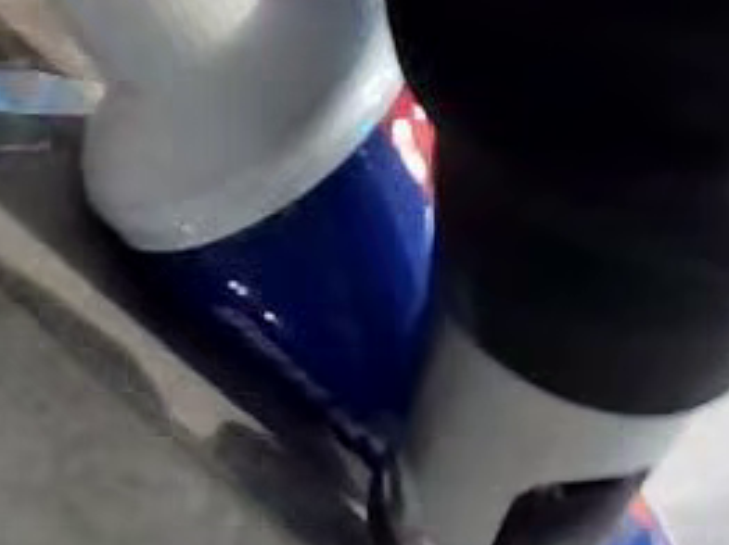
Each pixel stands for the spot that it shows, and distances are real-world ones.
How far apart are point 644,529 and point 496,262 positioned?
3.58 inches

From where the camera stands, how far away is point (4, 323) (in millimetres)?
80

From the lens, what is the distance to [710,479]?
2.627 ft

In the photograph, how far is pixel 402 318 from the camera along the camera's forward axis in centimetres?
10.8

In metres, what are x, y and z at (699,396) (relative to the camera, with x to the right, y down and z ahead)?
(0.032, 0.011, 0.081)

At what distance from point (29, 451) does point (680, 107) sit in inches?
2.57

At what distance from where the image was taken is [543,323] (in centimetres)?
7.4

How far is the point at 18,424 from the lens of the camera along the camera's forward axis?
0.267 feet

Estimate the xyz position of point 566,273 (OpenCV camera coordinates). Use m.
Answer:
(0.017, 0.000, 0.069)

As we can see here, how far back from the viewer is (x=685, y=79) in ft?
0.17

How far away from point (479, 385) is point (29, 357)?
43mm

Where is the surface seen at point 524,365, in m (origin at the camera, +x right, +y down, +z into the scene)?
(0.015, 0.008, 0.079)

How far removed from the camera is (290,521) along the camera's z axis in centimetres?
10.0

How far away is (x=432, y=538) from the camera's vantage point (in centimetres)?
10.8

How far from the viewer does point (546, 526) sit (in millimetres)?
102
